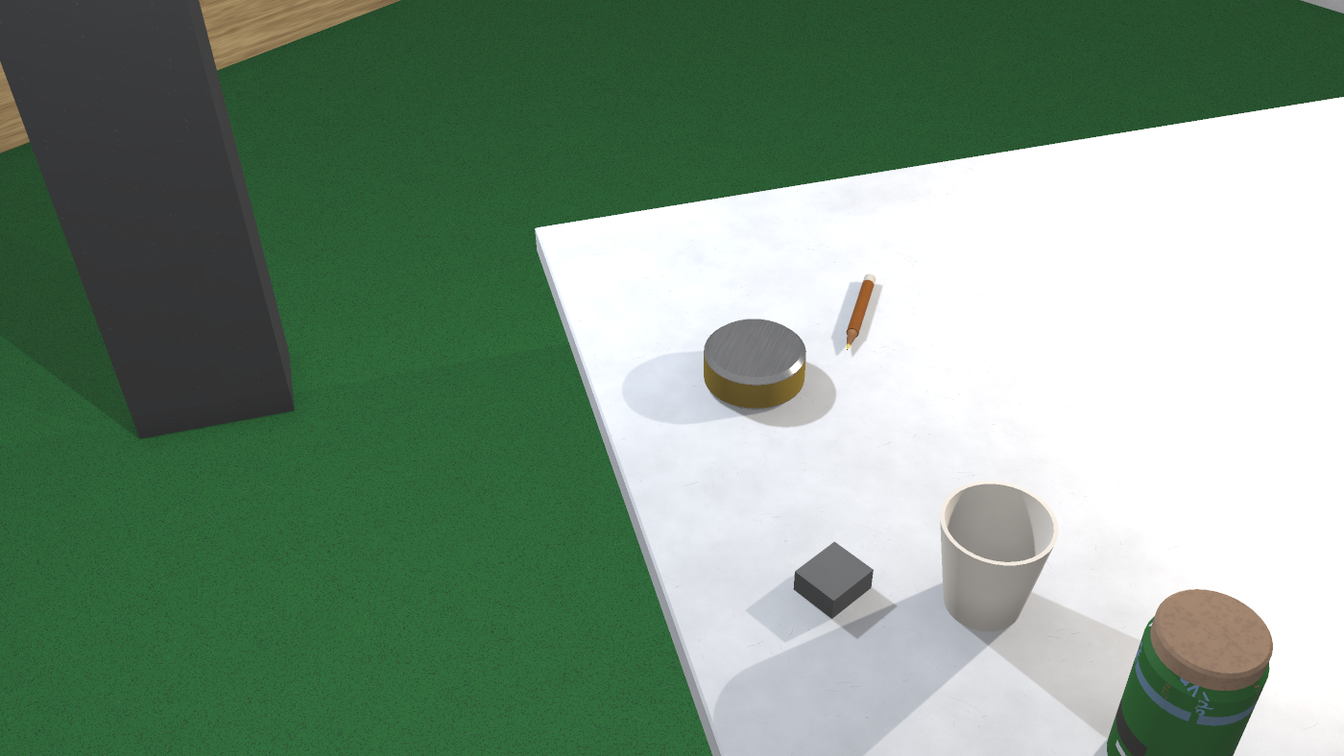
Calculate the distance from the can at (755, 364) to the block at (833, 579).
About 22.3 centimeters, straight-line.

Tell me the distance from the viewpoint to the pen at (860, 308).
It's 118.5 centimeters away.

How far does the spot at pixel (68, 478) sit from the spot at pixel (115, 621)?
They're about 32.8 centimeters apart.

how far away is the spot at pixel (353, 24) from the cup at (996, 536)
Approximately 272.2 centimeters.

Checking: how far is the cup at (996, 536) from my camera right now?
The depth is 93.9 centimeters.

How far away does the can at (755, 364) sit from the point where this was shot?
109.0 centimeters.

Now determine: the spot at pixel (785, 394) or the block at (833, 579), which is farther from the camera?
The spot at pixel (785, 394), by depth.

